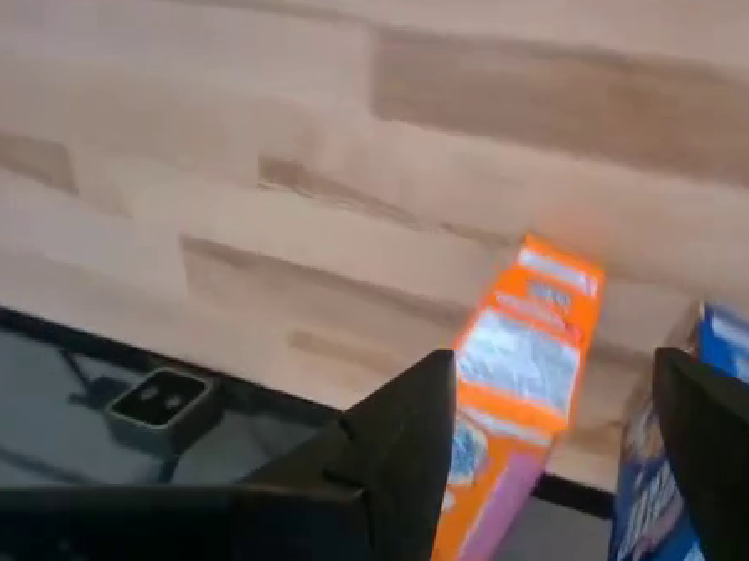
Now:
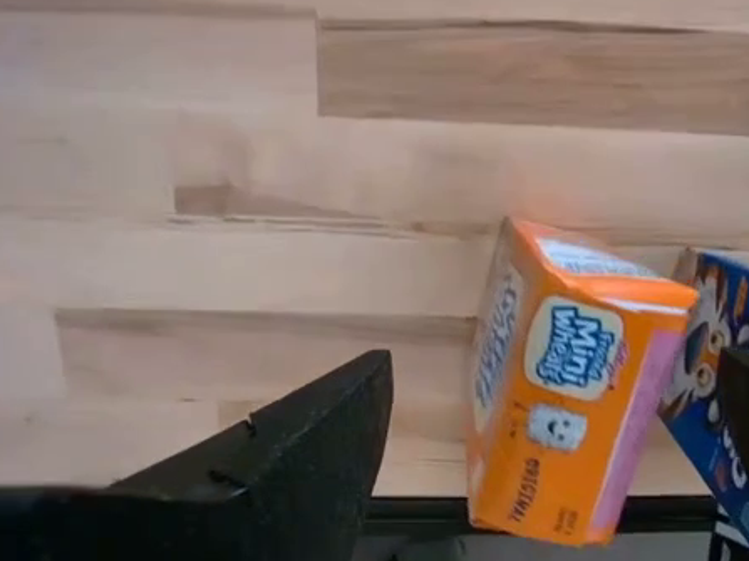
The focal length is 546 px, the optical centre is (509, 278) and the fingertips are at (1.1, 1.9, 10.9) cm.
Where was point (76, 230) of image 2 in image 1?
[195, 180]
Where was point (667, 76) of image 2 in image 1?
[711, 125]
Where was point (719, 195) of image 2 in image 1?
[744, 254]
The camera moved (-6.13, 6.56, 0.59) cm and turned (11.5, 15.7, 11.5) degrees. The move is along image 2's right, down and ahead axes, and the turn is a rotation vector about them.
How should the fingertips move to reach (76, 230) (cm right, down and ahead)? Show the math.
In image 1: (195, 180)
Lens distortion: small
With the camera's turn undone = (195, 180) rotated by (-11.5, -15.7, -11.5) degrees = (-51, 377)
Parallax in y = 377 - 230 = 147 px
Pixels from centre = 377 - 278 = 99 px
Depth = (focal length × move down - pixels from centre × move ahead) / parallax = (546 × 6.56 - 99 × 0.59) / 147 = (3581.76 - 58.41) / 147 = 3523.35 / 147 = 24.0 cm
Right of the camera ≈ -19.3 cm
Down from the camera ≈ -2.2 cm
From the fingertips = (right, down, depth) - fingertips = (-19.3, -2.2, 24.0) - (1.1, 1.9, 10.9) = (-20.4, -4.1, 13.1) cm
Between the fingers? no
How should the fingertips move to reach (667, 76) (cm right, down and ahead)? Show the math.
In image 1: (711, 125)
Lens distortion: small
With the camera's turn undone = (711, 125) rotated by (-11.5, -15.7, -11.5) degrees = (529, 224)
Parallax in y = 224 - 76 = 148 px
Pixels from centre = 224 - 278 = -54 px
Depth = (focal length × move down - pixels from centre × move ahead) / parallax = (546 × 6.56 - (-54) × 0.59) / 148 = (3581.76 - (-31.86)) / 148 = 3613.62 / 148 = 24.4 cm
Right of the camera = (x - centre x) × depth / focal length = (667 - 509) × 24.4 / 546 = 7.1 cm
Down from the camera = (y - centre y) × depth / focal length = (76 - 278) × 24.4 / 546 = -9.0 cm
From the fingertips = (right, down, depth) - fingertips = (7.1, -9.0, 24.4) - (1.1, 1.9, 10.9) = (6.0, -10.9, 13.5) cm
Between the fingers? no
